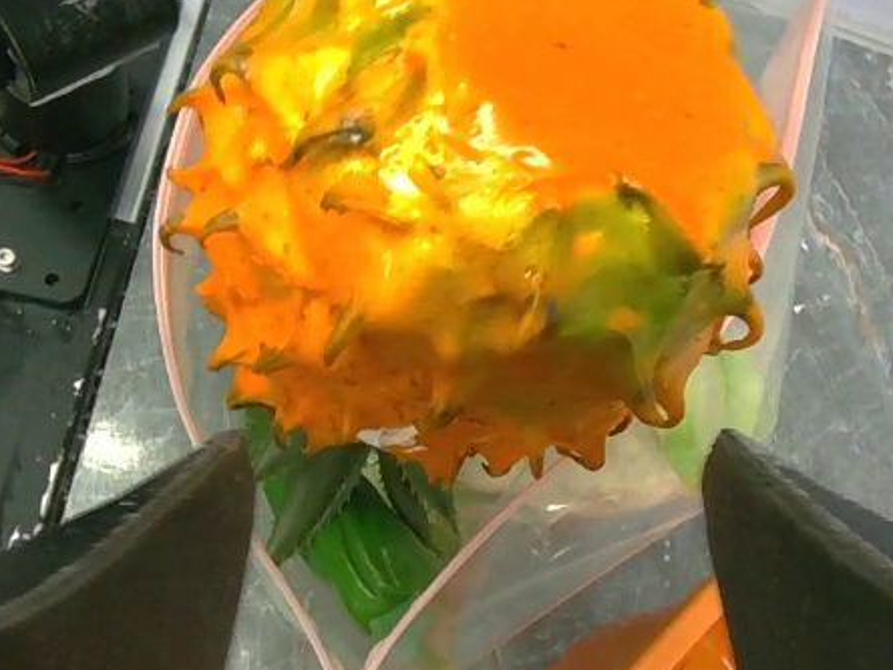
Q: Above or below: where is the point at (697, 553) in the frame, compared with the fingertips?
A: Below.
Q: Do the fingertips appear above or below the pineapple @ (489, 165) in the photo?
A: Below.
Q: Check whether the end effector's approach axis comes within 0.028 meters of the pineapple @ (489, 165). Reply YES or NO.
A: NO.
